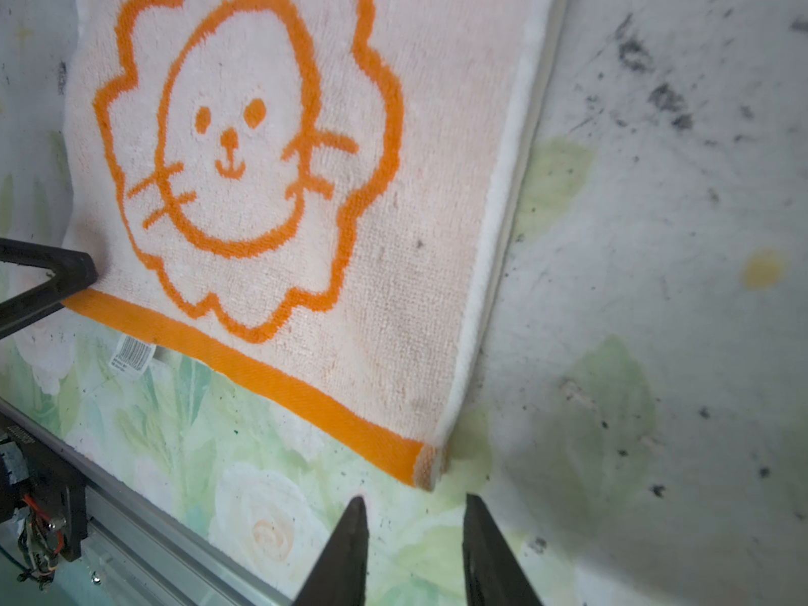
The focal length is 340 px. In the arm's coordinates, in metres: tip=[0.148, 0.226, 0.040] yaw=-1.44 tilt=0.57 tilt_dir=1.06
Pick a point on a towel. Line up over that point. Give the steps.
Towel: at (411, 263)
Spot straight below the gripper: (449, 462)
Offset right in the picture ≈ -0.013 m
Offset up in the picture ≈ 0.065 m
Picture right, in the arm's axes = (cos(yaw), sin(yaw)) = (cos(-1.44), sin(-1.44)) = (0.130, -0.991)
Picture up, in the arm's axes = (-sin(yaw), cos(yaw)) = (0.991, 0.130)
Move = offset right × picture right + offset up × picture up = -0.013 × (0.130, -0.991) + 0.065 × (0.991, 0.130) = (0.063, 0.021) m
Goal = tip + move = (0.148, 0.226) + (0.063, 0.021) = (0.211, 0.247) m
Length of the move = √(0.063² + 0.021²) = 0.066 m
Lined up to begin with (within 0.02 m)? 0.066 ≥ 0.02, so no
